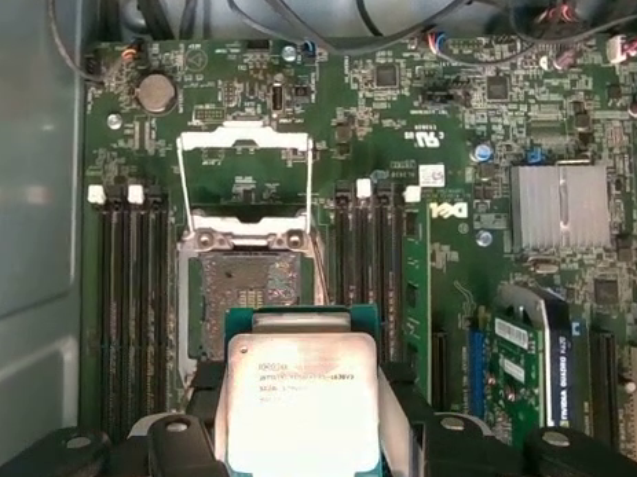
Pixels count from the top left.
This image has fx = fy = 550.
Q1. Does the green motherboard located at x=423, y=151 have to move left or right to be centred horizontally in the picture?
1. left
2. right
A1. 1

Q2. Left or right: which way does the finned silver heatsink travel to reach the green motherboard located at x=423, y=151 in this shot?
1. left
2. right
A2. 1

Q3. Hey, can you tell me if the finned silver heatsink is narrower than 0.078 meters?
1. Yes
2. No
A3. 1

